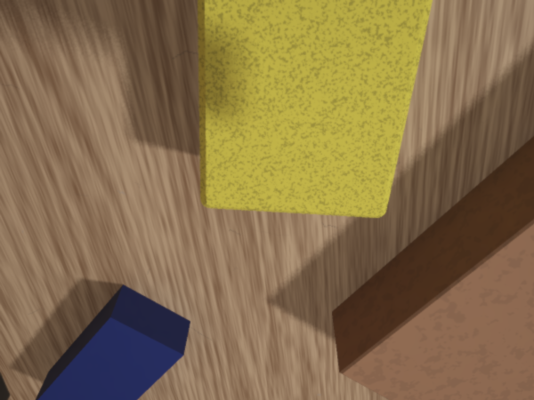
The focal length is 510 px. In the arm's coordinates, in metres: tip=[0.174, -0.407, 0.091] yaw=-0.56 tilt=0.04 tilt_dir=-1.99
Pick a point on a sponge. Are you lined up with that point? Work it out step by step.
Sponge: at (305, 102)
Where the gripper would land: (283, 147)
Offset right in the image: about 0.006 m
Offset up in the image: about 0.013 m
Image right, in the arm's axes = (cos(yaw), sin(yaw)) = (cos(-0.56), sin(-0.56)) = (0.847, -0.531)
Image up, in the arm's axes = (-sin(yaw), cos(yaw)) = (0.531, 0.847)
Move = offset right * image right + offset up * image up = 0.006 * (0.847, -0.531) + 0.013 * (0.531, 0.847) = (0.012, 0.008) m
Goal = tip + move = (0.174, -0.407) + (0.012, 0.008) = (0.186, -0.399) m
Length of the move = sqrt(0.012^2 + 0.008^2) = 0.014 m
Lined up (within 0.02 m)? 0.014 < 0.02, so yes
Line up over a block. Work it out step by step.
Block: at (114, 360)
Where the gripper would land: (283, 147)
Offset right in the image: about -0.070 m
Offset up in the image: about -0.103 m
Image right, in the arm's axes = (cos(yaw), sin(yaw)) = (cos(-0.56), sin(-0.56)) = (0.847, -0.531)
Image up, in the arm's axes = (-sin(yaw), cos(yaw)) = (0.531, 0.847)
Move = offset right * image right + offset up * image up = -0.070 * (0.847, -0.531) + (-0.103) * (0.531, 0.847) = (-0.114, -0.050) m
Goal = tip + move = (0.174, -0.407) + (-0.114, -0.050) = (0.060, -0.457) m
Length of the move = sqrt((-0.114)^2 + (-0.050)^2) = 0.124 m
Lined up before the move (within 0.02 m)? 0.124 >= 0.02, so no
